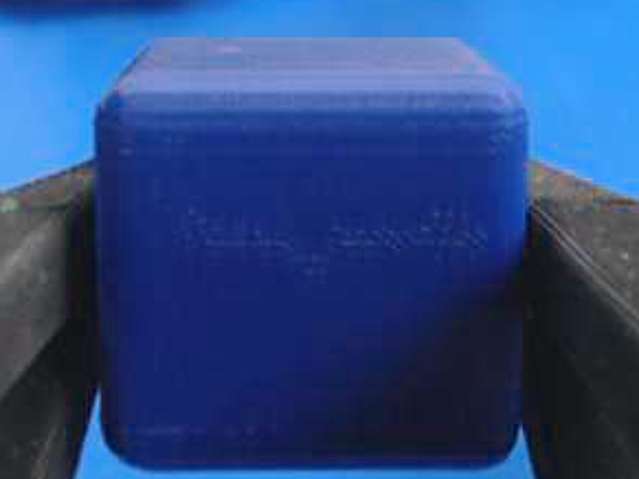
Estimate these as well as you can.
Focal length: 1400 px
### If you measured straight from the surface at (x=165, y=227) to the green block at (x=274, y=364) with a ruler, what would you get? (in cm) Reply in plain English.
I don't see a green block.

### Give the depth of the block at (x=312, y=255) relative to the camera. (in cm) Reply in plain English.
It's 13.7 cm away.

